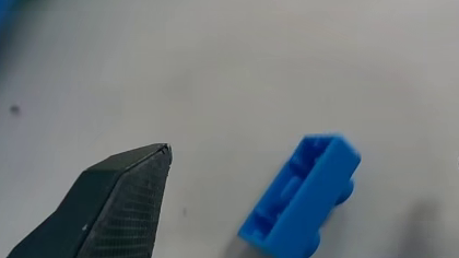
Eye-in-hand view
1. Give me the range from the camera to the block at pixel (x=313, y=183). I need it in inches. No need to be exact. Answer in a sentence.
I'd say 4 in.
